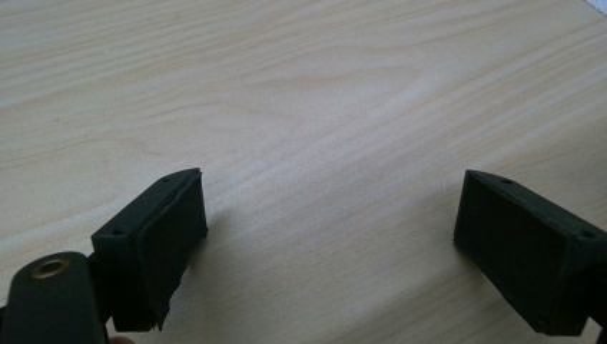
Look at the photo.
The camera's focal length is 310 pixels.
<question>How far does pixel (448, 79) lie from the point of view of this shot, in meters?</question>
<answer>0.132 meters.</answer>
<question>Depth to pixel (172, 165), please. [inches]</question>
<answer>Somewhere near 4.5 inches.</answer>
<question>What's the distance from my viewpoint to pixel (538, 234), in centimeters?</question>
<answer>About 6.4 centimeters from the camera.</answer>
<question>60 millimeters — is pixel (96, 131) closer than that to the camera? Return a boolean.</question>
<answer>false</answer>
